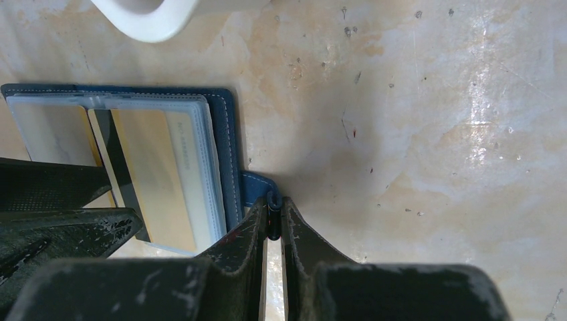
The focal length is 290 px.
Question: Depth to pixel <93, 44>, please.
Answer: 6.0 in.

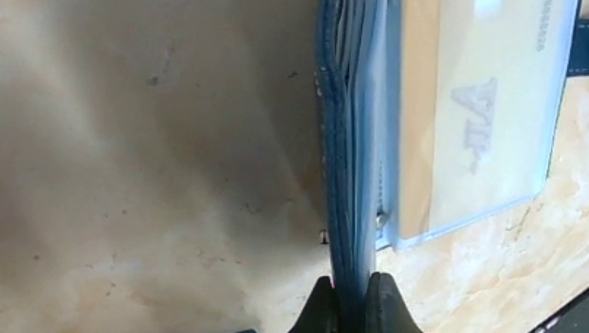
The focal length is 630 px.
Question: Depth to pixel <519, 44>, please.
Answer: 7.0 in.

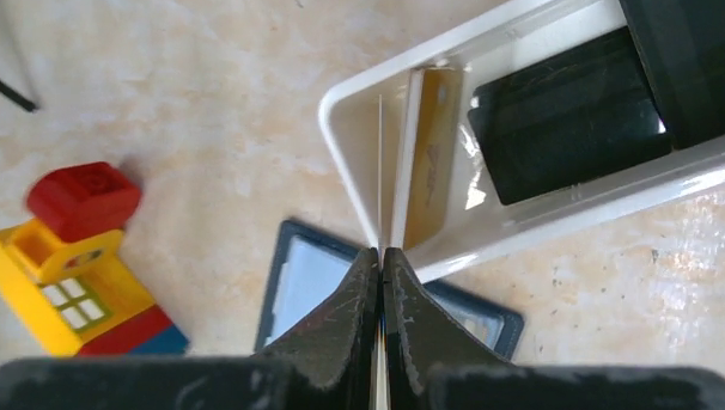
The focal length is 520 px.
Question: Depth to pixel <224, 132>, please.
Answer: 13.4 in.

